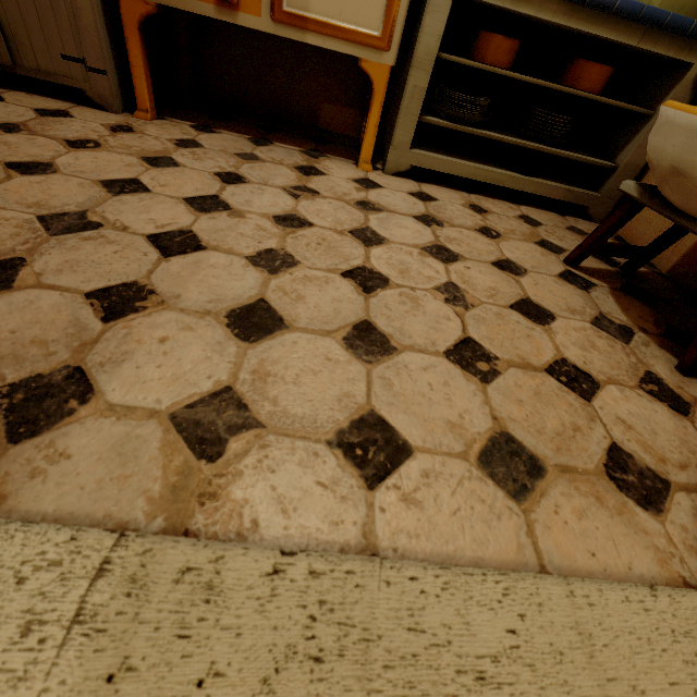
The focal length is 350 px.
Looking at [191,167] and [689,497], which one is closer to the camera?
[689,497]

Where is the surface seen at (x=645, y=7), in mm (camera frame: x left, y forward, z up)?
(-1149, 1350, 1322)

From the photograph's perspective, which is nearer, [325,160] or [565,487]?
[565,487]

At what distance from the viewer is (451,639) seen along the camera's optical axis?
44cm

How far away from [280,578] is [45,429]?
1.44 ft

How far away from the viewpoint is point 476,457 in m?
0.68

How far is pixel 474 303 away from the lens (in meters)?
1.08

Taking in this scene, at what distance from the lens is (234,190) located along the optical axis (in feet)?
4.34

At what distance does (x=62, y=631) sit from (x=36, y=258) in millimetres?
816

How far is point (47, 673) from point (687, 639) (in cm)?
80

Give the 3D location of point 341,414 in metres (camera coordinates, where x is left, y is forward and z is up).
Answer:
(0.01, 0.69, -0.13)

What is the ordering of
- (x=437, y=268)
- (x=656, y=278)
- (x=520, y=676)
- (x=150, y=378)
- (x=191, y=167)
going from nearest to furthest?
1. (x=520, y=676)
2. (x=150, y=378)
3. (x=437, y=268)
4. (x=191, y=167)
5. (x=656, y=278)

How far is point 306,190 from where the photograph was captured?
146 cm

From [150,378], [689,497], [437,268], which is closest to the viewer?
[150,378]

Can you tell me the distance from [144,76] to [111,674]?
2.10m

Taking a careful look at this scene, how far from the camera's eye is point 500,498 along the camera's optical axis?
625 millimetres

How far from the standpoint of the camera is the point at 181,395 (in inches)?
25.4

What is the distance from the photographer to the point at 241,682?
375 mm

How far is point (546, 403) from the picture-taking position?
0.83 m

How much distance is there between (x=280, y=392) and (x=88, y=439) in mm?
316

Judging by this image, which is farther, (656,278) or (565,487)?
(656,278)

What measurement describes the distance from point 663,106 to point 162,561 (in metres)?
1.59

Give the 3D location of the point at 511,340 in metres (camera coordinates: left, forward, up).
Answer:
(-0.46, 0.98, 0.02)
